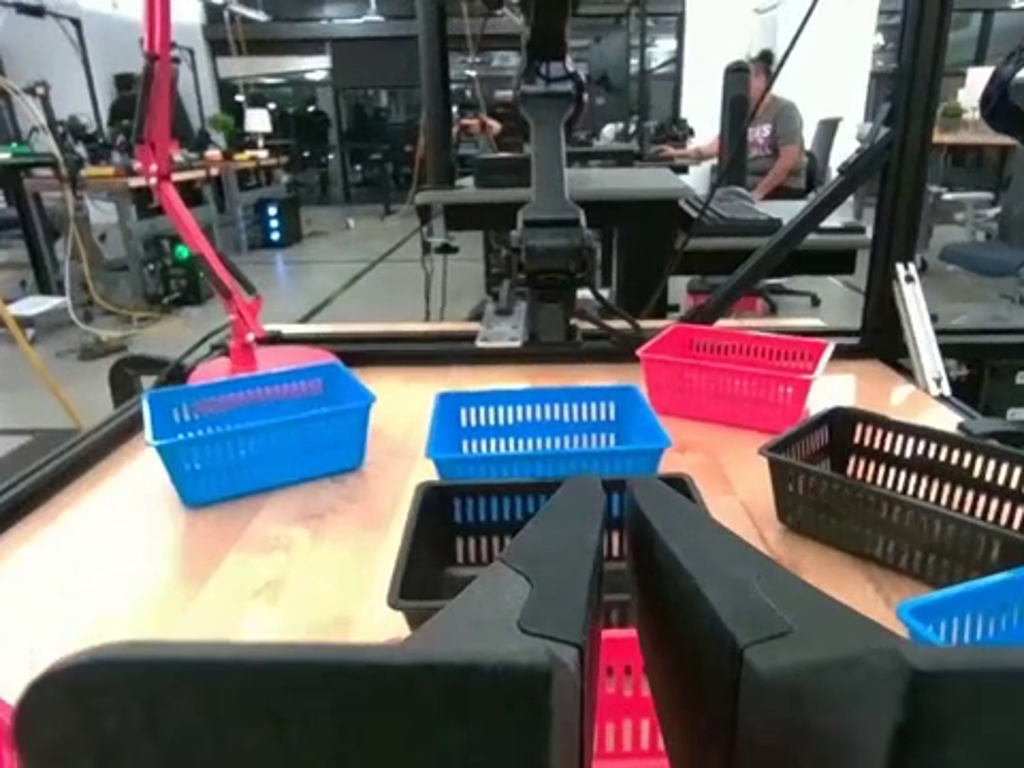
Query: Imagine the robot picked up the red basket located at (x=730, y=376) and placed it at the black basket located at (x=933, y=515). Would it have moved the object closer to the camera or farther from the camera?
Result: closer
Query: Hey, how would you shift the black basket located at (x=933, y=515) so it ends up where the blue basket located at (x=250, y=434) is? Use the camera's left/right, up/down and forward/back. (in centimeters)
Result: left 40.5 cm, up 3.6 cm, forward 11.0 cm
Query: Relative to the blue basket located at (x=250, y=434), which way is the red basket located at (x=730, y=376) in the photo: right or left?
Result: right
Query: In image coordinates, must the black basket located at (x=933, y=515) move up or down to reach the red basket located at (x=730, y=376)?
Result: up
